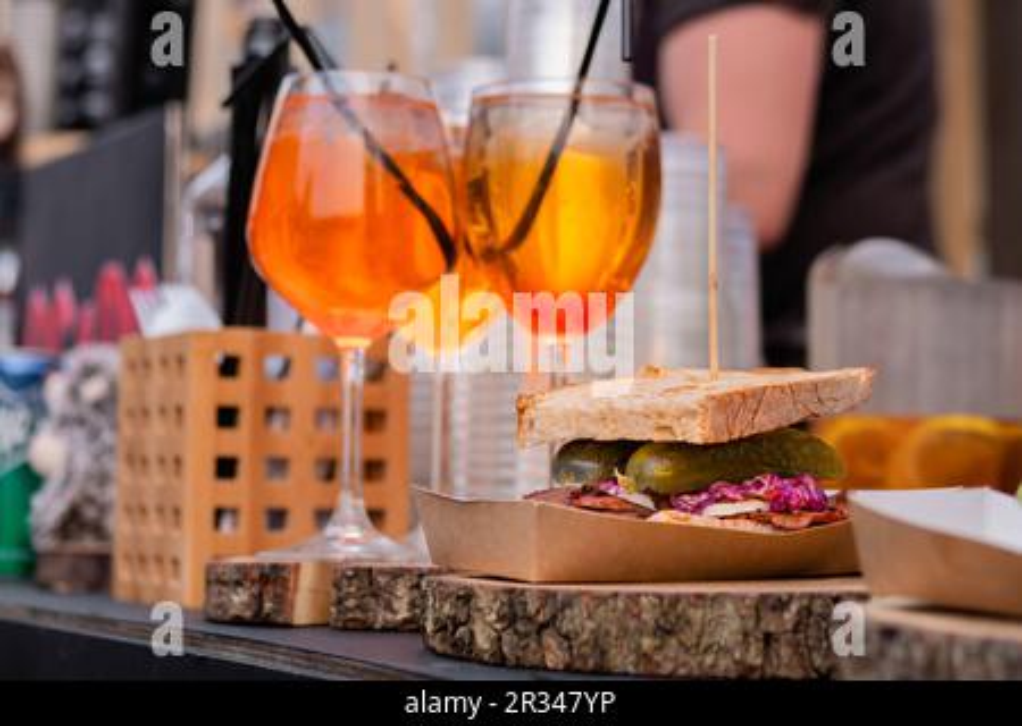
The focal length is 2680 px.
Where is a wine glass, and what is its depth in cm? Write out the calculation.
Pixel: (355, 237)
Endpoints: (350, 559), (355, 73)
Span in the image = √((355 − 350)² + (559 − 73)²) = 486 px
Real span ≈ 21.0 cm
Distance from the camera = focal length × real span / span in the image = 2680 × 21.0 / 486 = 115.8 cm
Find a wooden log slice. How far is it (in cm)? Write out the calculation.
Pixel: (643, 627)
Endpoints: (425, 622), (834, 627)
Span in the image = √((834 − 425)² + (627 − 622)²) = 409 px
Real span ≈ 14.1 cm
Distance from the camera = focal length × real span / span in the image = 2680 × 14.1 / 409 = 92.4 cm
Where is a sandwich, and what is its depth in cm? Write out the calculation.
Pixel: (696, 445)
Endpoints: (518, 436), (836, 454)
Span in the image = √((836 − 518)² + (454 − 436)²) = 319 px
Real span ≈ 12.2 cm
Distance from the camera = focal length × real span / span in the image = 2680 × 12.2 / 319 = 102.5 cm
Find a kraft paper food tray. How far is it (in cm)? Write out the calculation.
Pixel: (616, 547)
Endpoints: (425, 534), (857, 566)
Span in the image = √((857 − 425)² + (566 − 534)²) = 433 px
Real span ≈ 15.8 cm
Distance from the camera = focal length × real span / span in the image = 2680 × 15.8 / 433 = 97.8 cm
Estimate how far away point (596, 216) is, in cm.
112.7
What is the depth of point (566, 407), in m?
1.049
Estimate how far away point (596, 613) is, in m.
0.932
